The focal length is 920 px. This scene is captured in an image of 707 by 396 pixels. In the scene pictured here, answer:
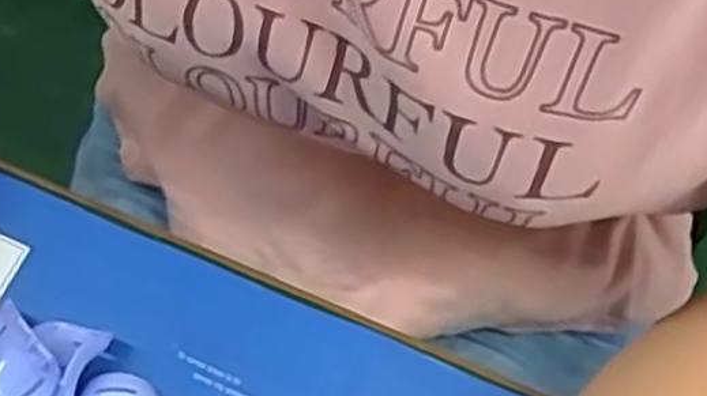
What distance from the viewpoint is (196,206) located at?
0.444 m

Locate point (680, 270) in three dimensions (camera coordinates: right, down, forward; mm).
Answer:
(161, 36, 466)

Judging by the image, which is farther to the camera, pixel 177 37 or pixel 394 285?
pixel 394 285

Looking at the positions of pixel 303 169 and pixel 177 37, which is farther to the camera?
pixel 303 169

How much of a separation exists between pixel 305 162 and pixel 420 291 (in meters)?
0.077

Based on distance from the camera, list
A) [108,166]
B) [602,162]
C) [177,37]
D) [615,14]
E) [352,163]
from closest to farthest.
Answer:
[615,14] < [602,162] < [177,37] < [352,163] < [108,166]

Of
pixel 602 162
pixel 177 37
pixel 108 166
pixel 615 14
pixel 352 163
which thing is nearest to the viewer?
pixel 615 14

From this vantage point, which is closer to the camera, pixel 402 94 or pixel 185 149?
pixel 402 94

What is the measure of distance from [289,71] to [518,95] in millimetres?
72

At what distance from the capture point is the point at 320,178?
41.3cm

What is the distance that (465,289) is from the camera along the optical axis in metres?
0.413

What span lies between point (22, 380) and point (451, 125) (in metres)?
0.168

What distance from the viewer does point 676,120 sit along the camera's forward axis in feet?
0.790

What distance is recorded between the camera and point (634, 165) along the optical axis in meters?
0.255

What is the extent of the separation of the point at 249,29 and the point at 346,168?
14.3cm

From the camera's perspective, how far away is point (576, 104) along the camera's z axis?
239mm

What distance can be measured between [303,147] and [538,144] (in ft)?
0.583

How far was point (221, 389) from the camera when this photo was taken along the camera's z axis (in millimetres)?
318

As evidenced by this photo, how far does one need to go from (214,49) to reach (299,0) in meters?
0.035

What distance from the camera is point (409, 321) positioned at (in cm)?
41.9

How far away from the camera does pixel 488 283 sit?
0.413m

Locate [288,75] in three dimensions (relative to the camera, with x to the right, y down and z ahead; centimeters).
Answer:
(-2.0, -3.7, 27.8)

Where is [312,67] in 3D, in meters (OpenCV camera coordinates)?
(-0.012, -0.039, 0.275)
